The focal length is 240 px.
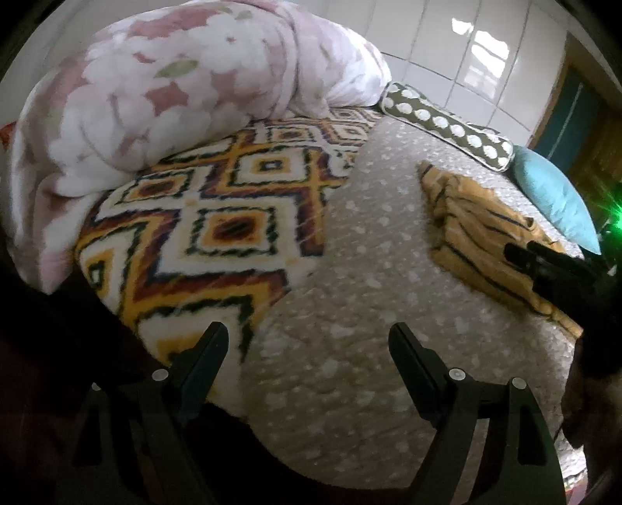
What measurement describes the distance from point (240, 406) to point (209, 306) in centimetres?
7.1

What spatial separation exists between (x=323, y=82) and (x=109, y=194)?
392mm

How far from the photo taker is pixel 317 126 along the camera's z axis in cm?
42.3

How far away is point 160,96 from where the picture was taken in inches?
7.35

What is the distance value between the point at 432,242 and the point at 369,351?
16.4 cm

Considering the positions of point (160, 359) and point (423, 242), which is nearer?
point (160, 359)

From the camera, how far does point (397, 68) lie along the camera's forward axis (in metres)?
1.477

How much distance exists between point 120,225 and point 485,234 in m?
0.408

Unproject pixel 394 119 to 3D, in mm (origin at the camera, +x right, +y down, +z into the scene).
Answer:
(246, -408, 569)

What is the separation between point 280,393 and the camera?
12.6cm

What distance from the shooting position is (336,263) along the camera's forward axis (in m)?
0.205

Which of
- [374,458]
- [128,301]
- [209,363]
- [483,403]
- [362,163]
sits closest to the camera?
[483,403]

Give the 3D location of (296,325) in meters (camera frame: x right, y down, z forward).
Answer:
(-0.008, 0.043, 0.155)

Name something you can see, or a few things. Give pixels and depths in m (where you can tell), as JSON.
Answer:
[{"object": "diamond-patterned blanket", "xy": [218, 218], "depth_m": 0.216}, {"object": "blue cushion", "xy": [552, 198]}, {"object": "beige dotted quilt", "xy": [369, 295], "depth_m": 0.184}, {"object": "pink floral duvet", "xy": [175, 89], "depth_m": 0.196}, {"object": "green dotted bolster", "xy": [443, 124], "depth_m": 0.497}]

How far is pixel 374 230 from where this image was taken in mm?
243

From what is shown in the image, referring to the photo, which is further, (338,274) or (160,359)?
(338,274)

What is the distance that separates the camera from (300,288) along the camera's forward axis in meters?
0.181

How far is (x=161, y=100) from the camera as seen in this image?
19.1 centimetres
